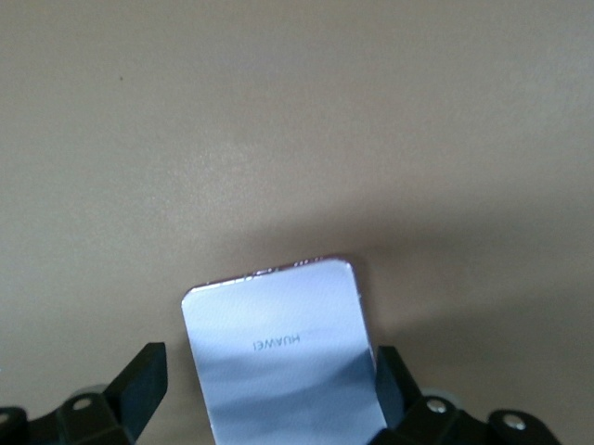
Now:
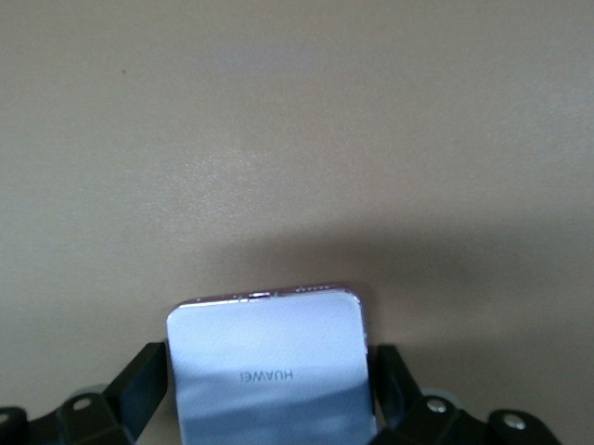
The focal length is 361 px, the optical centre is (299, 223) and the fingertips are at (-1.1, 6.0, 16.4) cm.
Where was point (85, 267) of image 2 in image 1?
[101, 259]
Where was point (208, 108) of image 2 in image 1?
[201, 106]
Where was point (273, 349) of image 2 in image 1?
[280, 318]
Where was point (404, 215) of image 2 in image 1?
[386, 192]
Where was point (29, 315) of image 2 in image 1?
[55, 306]
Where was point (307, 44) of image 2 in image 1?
[287, 42]
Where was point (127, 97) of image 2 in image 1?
[126, 102]
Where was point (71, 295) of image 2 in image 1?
[90, 285]
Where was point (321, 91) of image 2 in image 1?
[303, 84]
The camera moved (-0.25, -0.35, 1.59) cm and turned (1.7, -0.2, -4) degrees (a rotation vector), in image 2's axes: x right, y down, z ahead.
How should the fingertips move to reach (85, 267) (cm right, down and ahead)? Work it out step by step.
Same point in image 1: (101, 259)
Lens distortion: small
Without the rotation = (101, 259) rotated by (-1.7, 0.2, 4) degrees = (100, 256)
Disparity in x = 100 - 85 = 15 px
Pixels from centre = 100 - 299 = -199 px
Depth = (focal length * move right - pixels from centre * move ahead) / disparity = (361 * (-0.25) - (-199) * 1.59) / 15 = (-90.25 - (-316.41)) / 15 = 226.16 / 15 = 15.1 cm
Right of the camera = (x - centre x) * depth / focal length = (85 - 299) * 15.1 / 361 = -9.0 cm
Down from the camera = (y - centre y) * depth / focal length = (267 - 223) * 15.1 / 361 = 1.8 cm
From the fingertips = (right, down, depth) - fingertips = (-9.0, 1.8, 15.1) - (-1.1, 6.0, 16.4) = (-7.9, -4.2, -1.3) cm
Between the fingers? no
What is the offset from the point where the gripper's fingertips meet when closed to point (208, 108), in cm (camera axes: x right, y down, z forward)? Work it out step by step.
Same point in image 1: (201, 106)
Lens distortion: small
Without the rotation = (201, 106) rotated by (-1.7, 0.2, 4) degrees = (211, 111)
Disparity in x = 211 - 208 = 3 px, too small to triangulate
Estimated depth ≈ 15.2 cm
Right of the camera = (x - centre x) * depth / focal length = (208 - 299) * 15.2 / 361 = -3.8 cm
Down from the camera = (y - centre y) * depth / focal length = (108 - 223) * 15.2 / 361 = -4.8 cm
From the fingertips = (right, down, depth) - fingertips = (-3.8, -4.8, 15.2) - (-1.1, 6.0, 16.4) = (-2.7, -10.8, -1.2) cm
Between the fingers? no
